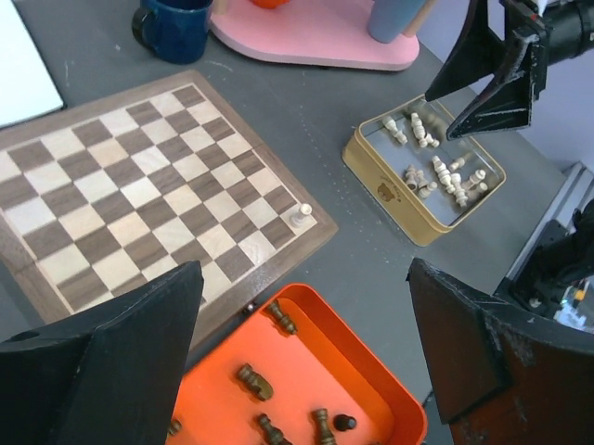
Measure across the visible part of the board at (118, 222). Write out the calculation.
Physical span ~ 28.8 cm
Edge pixels: (26, 294), (245, 124)
Apparent span = sqrt((245 - 26)**2 + (294 - 124)**2) = 277 px
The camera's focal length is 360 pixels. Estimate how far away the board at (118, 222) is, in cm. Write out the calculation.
Depth = focal length * physical span / apparent span = 360 * 28.8 / 277 = 37.4 cm
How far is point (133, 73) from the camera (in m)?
0.468
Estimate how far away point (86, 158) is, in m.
0.370
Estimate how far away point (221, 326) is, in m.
0.346
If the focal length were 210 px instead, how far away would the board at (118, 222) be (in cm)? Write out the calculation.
Depth = focal length * physical span / apparent span = 210 * 28.8 / 277 = 21.8 cm
